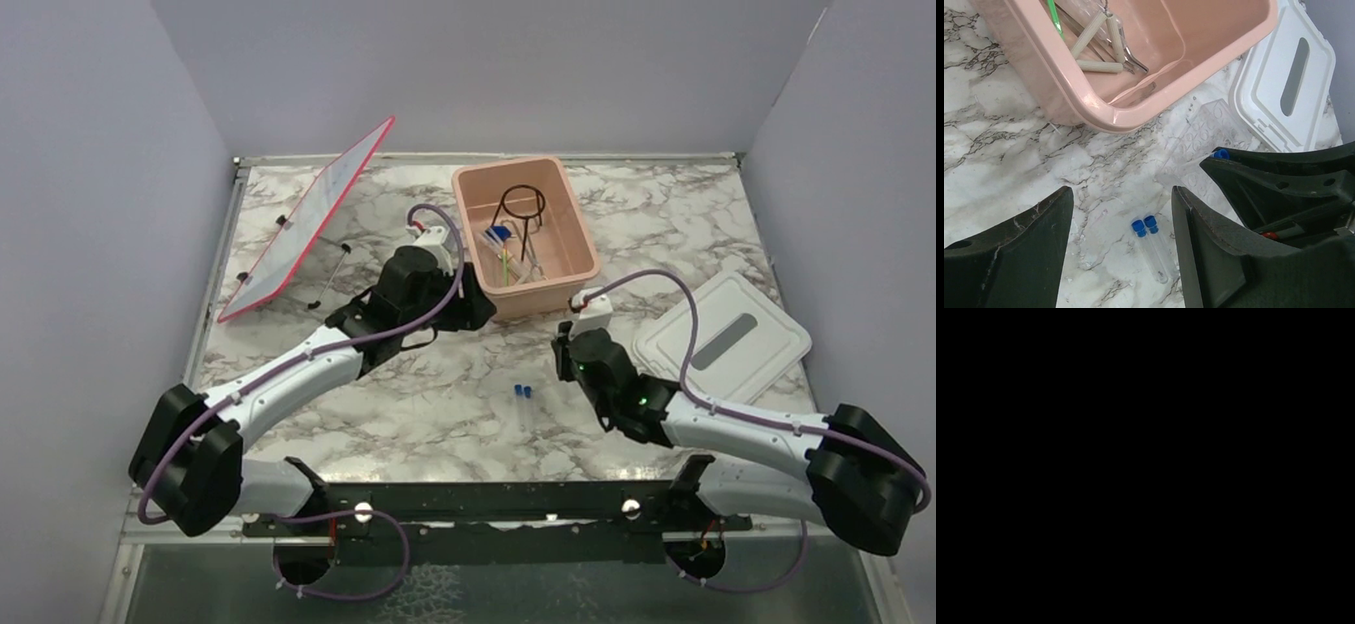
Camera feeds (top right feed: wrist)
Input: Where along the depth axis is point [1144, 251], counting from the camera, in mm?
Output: 323 mm from the camera.
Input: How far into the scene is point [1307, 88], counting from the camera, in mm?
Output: Depth: 515 mm.
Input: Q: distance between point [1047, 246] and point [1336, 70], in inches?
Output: My estimate is 27.6 in.
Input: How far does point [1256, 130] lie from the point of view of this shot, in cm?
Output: The depth is 43.8 cm.
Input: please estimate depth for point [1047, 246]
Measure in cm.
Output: Around 9.9 cm.
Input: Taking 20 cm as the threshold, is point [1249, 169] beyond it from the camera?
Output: Yes
